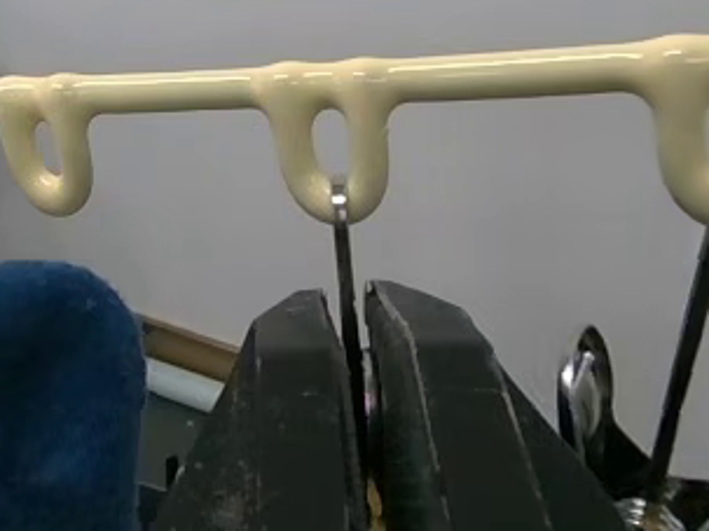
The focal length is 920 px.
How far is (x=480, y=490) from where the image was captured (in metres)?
0.067

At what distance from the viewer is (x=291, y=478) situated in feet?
0.219

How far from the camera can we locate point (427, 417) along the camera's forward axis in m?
0.074

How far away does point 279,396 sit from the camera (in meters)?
0.075

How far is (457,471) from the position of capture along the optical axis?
0.069 m

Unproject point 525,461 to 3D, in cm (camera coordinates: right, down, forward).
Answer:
(1.3, 1.5, 7.1)

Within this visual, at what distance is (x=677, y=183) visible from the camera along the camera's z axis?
0.343 feet

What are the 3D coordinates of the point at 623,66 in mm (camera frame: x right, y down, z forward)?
(29, -22, 99)

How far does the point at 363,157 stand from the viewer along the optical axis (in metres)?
0.104

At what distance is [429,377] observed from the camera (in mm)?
79

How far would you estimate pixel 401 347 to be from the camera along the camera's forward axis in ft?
0.284
